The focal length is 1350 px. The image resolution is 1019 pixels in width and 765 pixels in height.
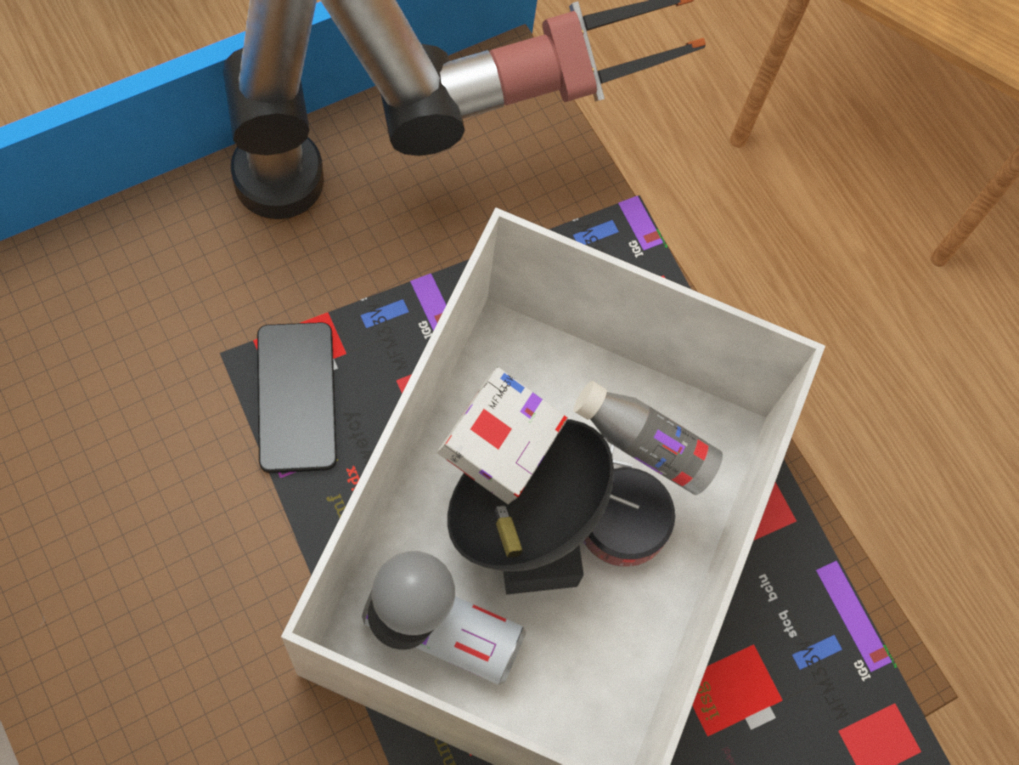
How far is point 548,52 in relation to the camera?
3.898 ft

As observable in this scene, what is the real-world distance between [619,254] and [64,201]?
1.761 ft

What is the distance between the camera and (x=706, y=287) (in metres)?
2.150

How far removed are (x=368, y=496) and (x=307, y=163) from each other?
14.92 inches

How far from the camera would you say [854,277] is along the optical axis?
2.177m

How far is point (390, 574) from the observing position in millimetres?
1061

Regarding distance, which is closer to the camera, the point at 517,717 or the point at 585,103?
the point at 517,717

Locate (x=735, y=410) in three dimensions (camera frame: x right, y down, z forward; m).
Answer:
(0.214, 0.027, 1.280)

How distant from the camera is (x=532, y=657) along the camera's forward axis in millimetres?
1180

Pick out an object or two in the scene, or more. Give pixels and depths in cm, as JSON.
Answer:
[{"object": "phone", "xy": [295, 398], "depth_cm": 124.6}, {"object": "ball", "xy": [413, 592], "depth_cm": 105.1}]

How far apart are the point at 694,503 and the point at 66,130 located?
655 millimetres

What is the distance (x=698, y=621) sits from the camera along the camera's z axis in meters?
1.131

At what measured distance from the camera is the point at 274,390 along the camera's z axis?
124.7 cm

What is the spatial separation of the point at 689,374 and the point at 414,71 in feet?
1.237

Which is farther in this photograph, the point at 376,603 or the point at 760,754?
the point at 760,754

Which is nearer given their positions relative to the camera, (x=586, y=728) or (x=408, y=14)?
(x=586, y=728)

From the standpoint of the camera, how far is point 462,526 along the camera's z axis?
1153 millimetres

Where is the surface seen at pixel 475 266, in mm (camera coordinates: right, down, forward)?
(-29, -97, 1136)
